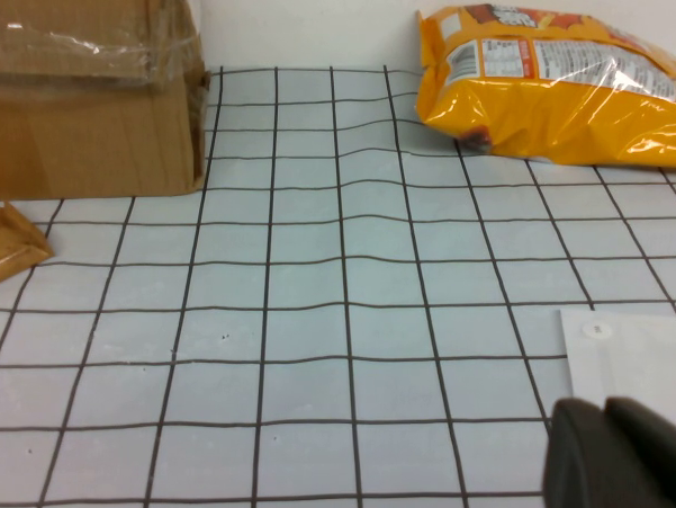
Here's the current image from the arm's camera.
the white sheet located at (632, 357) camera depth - 387mm
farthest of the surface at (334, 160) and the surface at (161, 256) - the surface at (334, 160)
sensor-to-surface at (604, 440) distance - 98mm
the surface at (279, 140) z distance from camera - 533mm
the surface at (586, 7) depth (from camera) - 595mm
